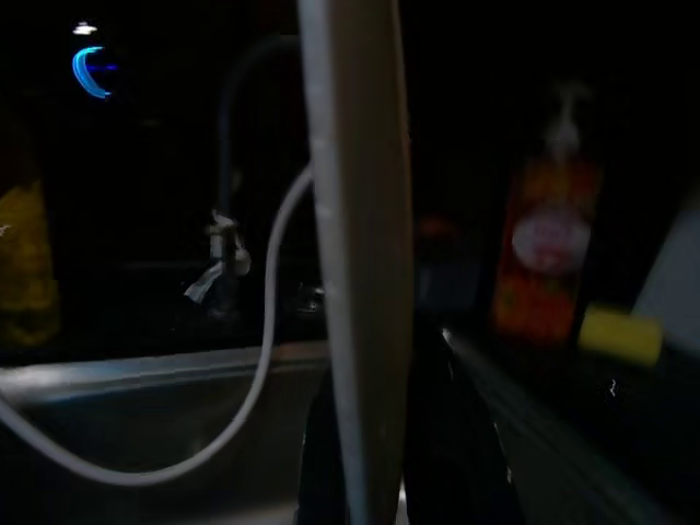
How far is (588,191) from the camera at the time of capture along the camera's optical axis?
43.0 cm

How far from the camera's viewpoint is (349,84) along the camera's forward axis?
0.200ft

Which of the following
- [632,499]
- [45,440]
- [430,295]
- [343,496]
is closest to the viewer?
[343,496]

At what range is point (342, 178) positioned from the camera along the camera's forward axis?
0.063 metres

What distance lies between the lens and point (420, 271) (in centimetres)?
52.0

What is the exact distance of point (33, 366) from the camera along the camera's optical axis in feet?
1.331

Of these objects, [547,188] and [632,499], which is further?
[547,188]

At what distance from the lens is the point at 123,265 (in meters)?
0.498

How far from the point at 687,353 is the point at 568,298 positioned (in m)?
0.146

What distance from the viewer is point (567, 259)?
0.447 m

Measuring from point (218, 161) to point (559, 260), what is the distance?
0.359m

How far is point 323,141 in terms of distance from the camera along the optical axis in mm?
62

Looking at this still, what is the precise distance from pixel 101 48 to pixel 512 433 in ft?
1.775

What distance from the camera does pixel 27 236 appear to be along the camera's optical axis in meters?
0.406

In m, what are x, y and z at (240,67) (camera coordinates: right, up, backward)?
(-0.100, 0.174, -0.409)

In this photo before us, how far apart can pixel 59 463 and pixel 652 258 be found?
656 mm

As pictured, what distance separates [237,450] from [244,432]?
21 mm

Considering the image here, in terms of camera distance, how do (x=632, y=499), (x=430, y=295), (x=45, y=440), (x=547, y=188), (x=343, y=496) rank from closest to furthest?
(x=343, y=496), (x=632, y=499), (x=45, y=440), (x=547, y=188), (x=430, y=295)

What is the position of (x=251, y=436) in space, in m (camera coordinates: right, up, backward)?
(-0.102, -0.192, -0.461)

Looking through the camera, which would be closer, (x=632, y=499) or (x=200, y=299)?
(x=632, y=499)

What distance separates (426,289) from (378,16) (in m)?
0.480

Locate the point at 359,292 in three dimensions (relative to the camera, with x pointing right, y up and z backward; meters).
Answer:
(0.002, -0.006, -0.066)
